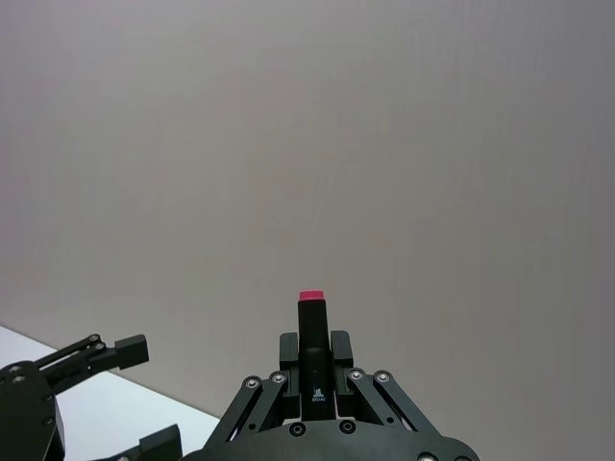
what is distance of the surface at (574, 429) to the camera Approx. 10.8 inches.
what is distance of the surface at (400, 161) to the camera Approx. 12.0 inches.
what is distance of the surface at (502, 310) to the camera Approx. 11.2 inches.
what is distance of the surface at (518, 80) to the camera Approx. 10.1 inches.
